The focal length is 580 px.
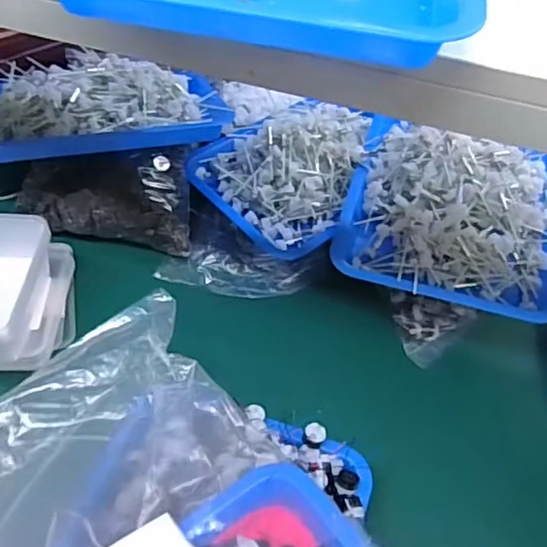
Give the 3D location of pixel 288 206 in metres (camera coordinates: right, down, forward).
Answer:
(0.020, -0.087, 0.751)

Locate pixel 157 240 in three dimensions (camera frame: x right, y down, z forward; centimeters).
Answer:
(-15.2, -4.3, 76.7)

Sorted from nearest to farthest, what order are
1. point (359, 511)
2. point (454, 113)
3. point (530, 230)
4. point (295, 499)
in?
point (454, 113) → point (295, 499) → point (359, 511) → point (530, 230)

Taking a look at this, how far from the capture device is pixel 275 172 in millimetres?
769

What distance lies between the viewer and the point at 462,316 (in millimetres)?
708

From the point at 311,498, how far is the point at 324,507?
0.01 meters

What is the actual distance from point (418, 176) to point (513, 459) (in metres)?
0.34

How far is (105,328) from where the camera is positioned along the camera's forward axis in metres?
0.53

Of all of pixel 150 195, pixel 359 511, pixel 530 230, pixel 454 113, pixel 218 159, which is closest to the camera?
pixel 454 113

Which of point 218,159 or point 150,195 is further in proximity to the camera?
point 218,159

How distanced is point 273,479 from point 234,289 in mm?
325

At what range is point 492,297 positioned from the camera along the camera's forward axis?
63.6 cm

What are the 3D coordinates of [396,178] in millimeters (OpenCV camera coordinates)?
(148, -115, 701)

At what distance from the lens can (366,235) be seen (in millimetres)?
699

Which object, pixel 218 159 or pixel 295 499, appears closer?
pixel 295 499

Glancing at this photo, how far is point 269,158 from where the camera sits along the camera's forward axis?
777mm

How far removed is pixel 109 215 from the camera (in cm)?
75.5

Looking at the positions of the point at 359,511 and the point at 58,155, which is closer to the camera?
the point at 359,511

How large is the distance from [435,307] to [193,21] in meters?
0.48

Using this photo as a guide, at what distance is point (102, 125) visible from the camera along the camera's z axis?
0.75 meters

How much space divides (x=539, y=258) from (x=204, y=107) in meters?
0.48

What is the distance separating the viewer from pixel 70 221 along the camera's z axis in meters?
0.76

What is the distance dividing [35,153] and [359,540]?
57.7 centimetres
